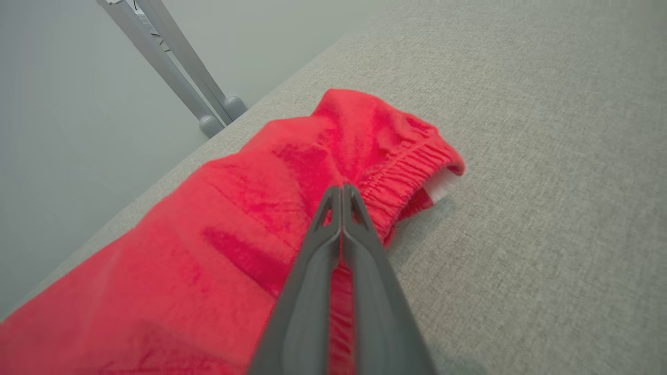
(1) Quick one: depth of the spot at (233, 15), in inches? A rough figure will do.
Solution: The camera is 20 in from the spot at (233, 15).
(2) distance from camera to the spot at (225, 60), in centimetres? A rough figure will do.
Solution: 53 cm.
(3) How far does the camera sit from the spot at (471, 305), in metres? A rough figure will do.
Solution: It's 0.12 m away.
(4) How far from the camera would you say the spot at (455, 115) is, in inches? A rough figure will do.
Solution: I'd estimate 8 in.
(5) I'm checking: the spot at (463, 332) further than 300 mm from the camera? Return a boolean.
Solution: false
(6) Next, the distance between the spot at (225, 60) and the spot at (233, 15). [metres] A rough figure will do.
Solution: It's about 0.09 m.
